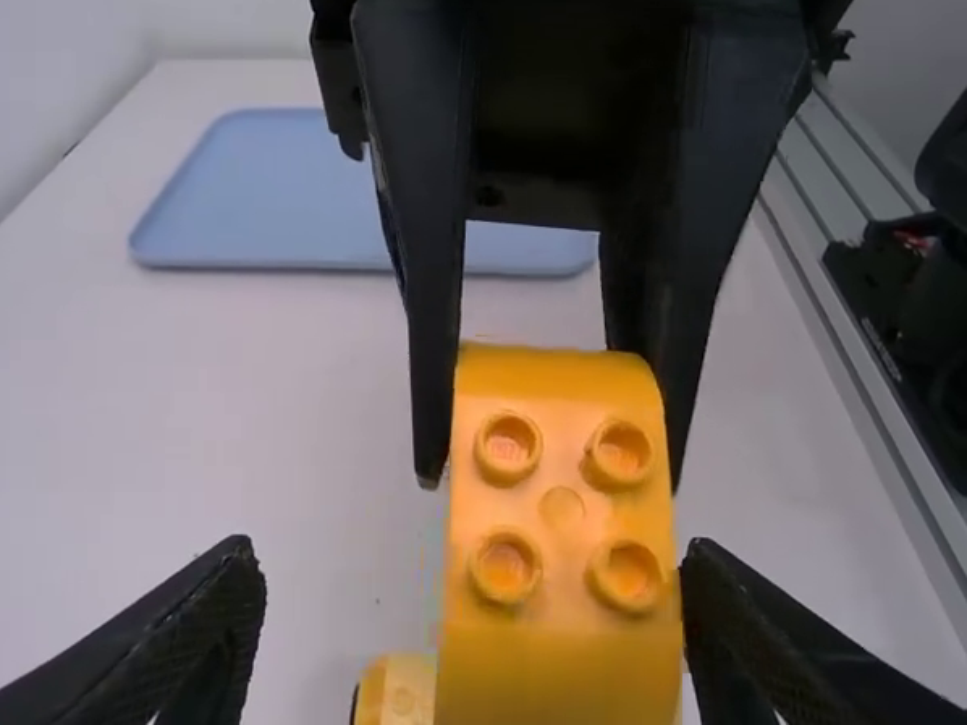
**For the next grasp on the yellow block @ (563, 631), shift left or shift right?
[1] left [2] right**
[2] right

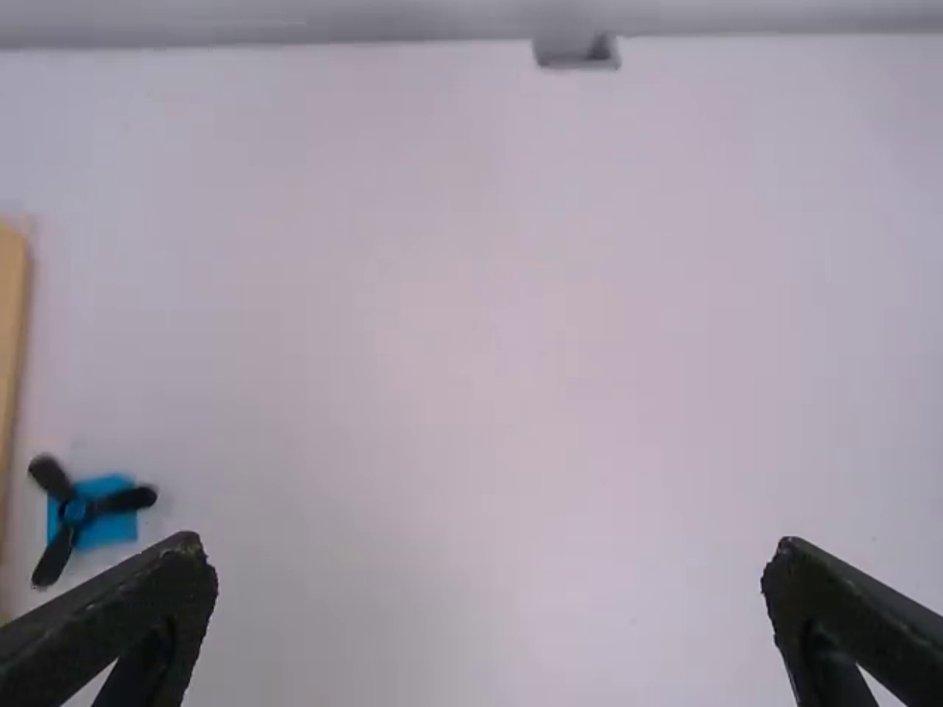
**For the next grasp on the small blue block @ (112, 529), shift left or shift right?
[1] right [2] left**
[2] left

